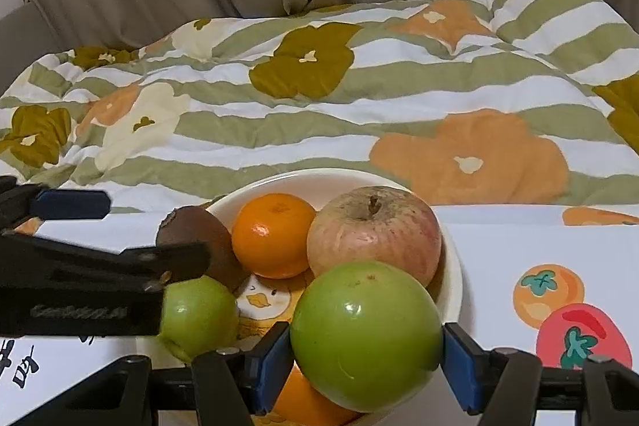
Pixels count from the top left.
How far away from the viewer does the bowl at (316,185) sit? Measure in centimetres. 31.0
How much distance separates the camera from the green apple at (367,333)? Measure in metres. 0.115
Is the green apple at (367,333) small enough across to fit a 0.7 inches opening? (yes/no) no
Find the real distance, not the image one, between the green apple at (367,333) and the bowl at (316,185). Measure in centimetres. 20.7
